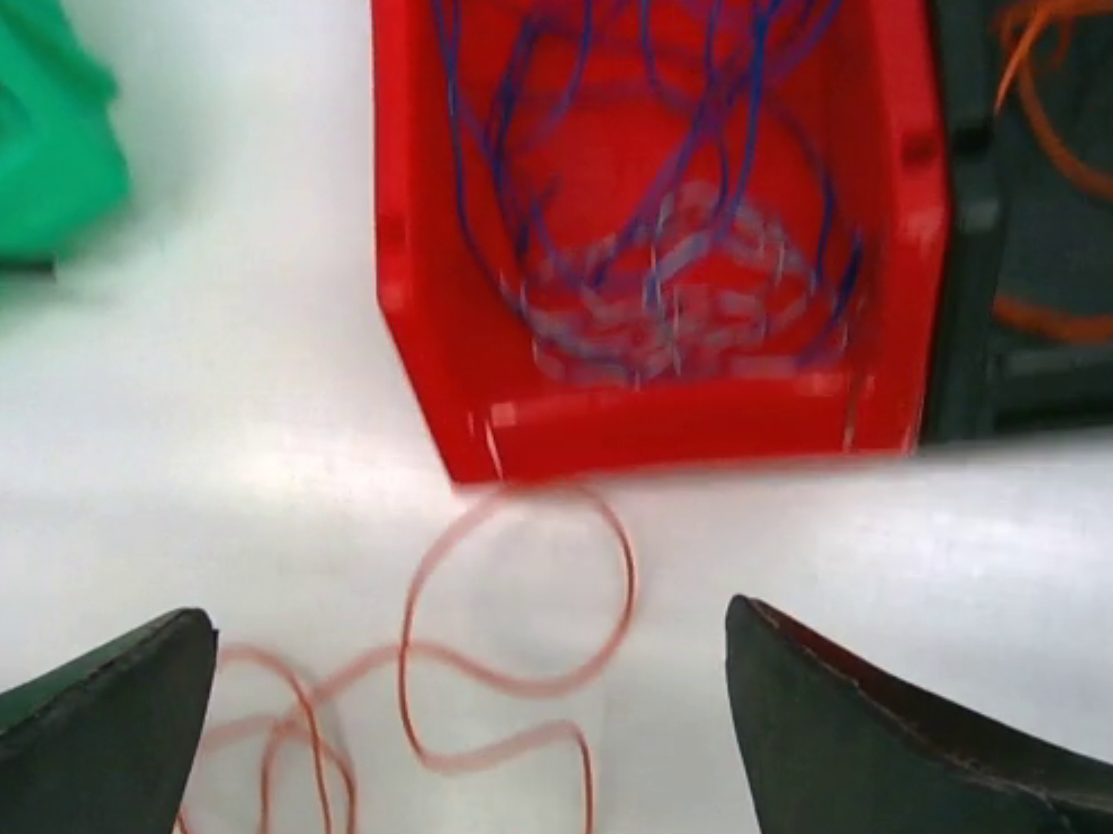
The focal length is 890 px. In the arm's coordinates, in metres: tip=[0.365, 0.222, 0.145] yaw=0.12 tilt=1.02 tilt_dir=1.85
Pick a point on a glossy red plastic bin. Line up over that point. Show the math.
Glossy red plastic bin: pixel (861, 95)
Spot straight below the gripper: (580, 620)
Offset right in the image ~ 0.076 m
Offset up in the image ~ 0.112 m
Image right, in the arm's axes = (cos(yaw), sin(yaw)) = (cos(0.12), sin(0.12)) = (0.993, 0.120)
Image up, in the arm's axes = (-sin(yaw), cos(yaw)) = (-0.120, 0.993)
Move = offset right * image right + offset up * image up = 0.076 * (0.993, 0.120) + 0.112 * (-0.120, 0.993) = (0.062, 0.120) m
Target = tip + move = (0.365, 0.222) + (0.062, 0.120) = (0.427, 0.342) m
Length of the move = sqrt(0.062**2 + 0.120**2) = 0.135 m
Lined up to begin with (within 0.02 m)? 0.135 >= 0.02, so no
